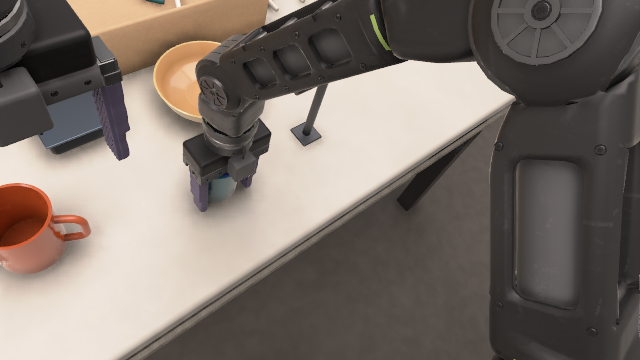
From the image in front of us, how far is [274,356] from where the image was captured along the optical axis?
1.325m

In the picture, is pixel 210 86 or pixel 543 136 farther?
pixel 210 86

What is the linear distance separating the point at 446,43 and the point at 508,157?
0.080m

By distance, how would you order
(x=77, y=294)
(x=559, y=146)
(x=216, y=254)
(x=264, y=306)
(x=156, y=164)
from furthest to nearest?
1. (x=264, y=306)
2. (x=156, y=164)
3. (x=216, y=254)
4. (x=77, y=294)
5. (x=559, y=146)

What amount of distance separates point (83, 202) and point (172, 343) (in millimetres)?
750

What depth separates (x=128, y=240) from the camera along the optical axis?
656 mm

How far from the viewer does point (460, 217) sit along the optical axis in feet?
5.722

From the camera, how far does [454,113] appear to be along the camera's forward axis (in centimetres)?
95.5

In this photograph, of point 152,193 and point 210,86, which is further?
point 152,193

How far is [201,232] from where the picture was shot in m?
0.689

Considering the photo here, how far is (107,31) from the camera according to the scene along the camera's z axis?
70.8 centimetres

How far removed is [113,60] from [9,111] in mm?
80

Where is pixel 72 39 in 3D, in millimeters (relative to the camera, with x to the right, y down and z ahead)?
(-143, -81, 259)

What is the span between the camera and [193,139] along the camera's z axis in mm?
578

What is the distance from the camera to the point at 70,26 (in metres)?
0.261

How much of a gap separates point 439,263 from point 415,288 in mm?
145

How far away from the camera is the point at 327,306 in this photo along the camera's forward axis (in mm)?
1439

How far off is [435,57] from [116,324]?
0.535 meters

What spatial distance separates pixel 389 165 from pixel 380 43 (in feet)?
1.745

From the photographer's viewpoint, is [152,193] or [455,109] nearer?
[152,193]

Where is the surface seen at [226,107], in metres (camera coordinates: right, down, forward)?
(-0.101, -0.079, 0.486)

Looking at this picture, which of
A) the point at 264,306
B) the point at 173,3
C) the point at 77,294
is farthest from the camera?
the point at 264,306

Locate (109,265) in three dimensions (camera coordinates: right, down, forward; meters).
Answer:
(-0.297, 0.121, 0.632)
